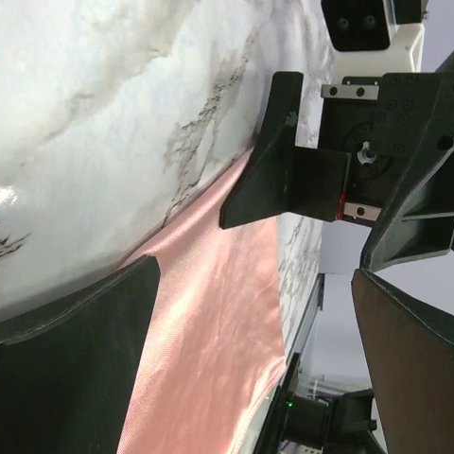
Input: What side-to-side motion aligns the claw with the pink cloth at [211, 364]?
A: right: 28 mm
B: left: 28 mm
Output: B: left: 28 mm
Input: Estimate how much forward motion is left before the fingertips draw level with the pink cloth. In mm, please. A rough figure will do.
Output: 8 mm
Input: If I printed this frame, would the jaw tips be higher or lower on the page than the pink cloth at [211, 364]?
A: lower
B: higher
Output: B: higher
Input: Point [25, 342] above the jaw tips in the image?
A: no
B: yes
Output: A: no
